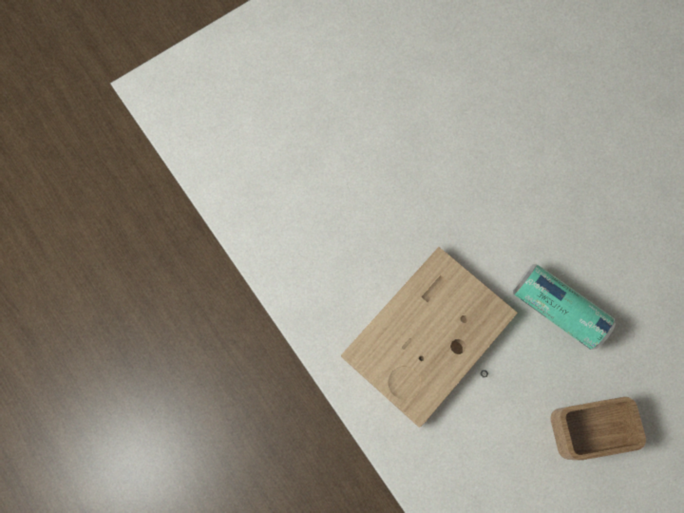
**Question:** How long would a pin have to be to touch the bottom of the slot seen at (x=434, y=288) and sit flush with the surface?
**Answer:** 0.8 cm.

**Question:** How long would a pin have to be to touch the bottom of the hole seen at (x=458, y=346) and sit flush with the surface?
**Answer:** 2.4 cm.

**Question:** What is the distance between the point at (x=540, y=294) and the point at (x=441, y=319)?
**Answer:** 13.6 cm.

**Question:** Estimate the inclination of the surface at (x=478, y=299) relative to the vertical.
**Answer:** 90°.

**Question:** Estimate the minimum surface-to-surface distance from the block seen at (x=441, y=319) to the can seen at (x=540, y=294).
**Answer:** 1.8 cm.

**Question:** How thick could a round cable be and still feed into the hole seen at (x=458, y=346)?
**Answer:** 2.1 cm.

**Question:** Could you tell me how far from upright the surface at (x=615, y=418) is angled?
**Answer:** 90°.

